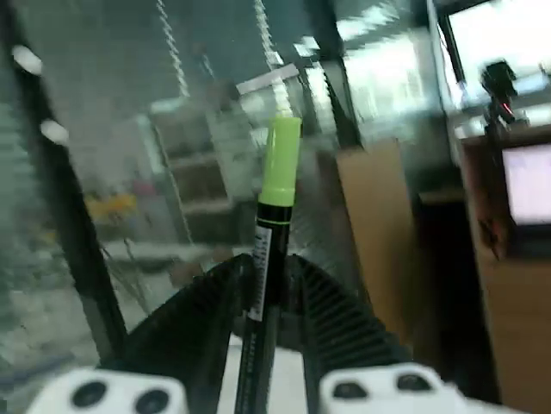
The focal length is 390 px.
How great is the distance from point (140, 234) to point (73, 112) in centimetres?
26.7

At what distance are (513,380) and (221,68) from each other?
1.320 m

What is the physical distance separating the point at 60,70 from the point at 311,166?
29.70 inches

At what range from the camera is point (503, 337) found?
1.256 metres

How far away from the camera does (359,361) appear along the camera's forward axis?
3.39 inches

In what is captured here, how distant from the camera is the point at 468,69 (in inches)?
87.73

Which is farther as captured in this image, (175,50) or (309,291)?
(175,50)

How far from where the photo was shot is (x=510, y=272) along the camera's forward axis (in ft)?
3.943

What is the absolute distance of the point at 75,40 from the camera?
0.742 meters

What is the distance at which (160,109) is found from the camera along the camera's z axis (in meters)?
0.877

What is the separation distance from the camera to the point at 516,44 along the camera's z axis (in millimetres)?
2122

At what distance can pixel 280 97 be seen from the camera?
1186mm

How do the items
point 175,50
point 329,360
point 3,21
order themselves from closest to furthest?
1. point 329,360
2. point 3,21
3. point 175,50

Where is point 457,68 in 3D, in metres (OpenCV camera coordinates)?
(1.007, -0.800, 2.252)

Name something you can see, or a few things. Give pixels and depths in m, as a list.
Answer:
- highlighter (274, 198): 0.131 m

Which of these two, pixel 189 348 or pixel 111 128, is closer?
pixel 189 348

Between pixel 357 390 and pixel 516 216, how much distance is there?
1.378m

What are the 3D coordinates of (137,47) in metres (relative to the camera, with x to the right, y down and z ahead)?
(-0.316, -0.344, 0.843)
